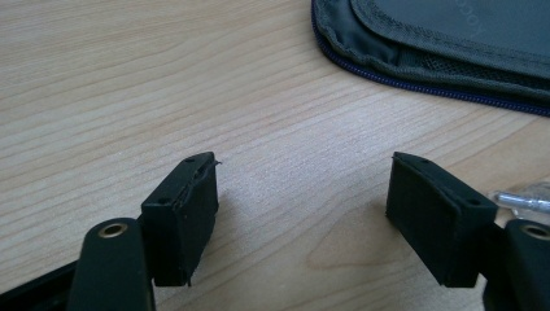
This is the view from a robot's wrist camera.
Depth to the point at (245,34), please. In inches, please. Number only.

6.2

Less than 10 in from the camera: is that where the point at (442,58) is?

yes

2.4 in: is the point at (336,276) farther than that from the camera?

yes

Tell me if the point at (247,112) is nearer to the camera than 8 in.

yes

The point at (389,108) — depth in inches? Number only.

5.1

quick check: the point at (407,31) or the point at (291,193) closer to cam?

point at (291,193)

